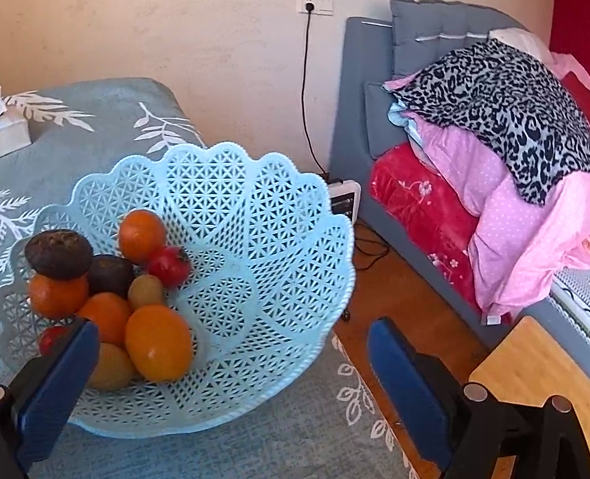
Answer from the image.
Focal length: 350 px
Query: How far away from the viewer does the spot at (103, 200) sit? Roughly is fine.
Result: 24 centimeters
Query: Which sits in front relative to the camera, the spot at (311, 274) or the spot at (240, 371)?
Result: the spot at (240, 371)
Query: What distance separates the spot at (429, 242) from the camera? Roughly is fine.
Result: 124 centimeters
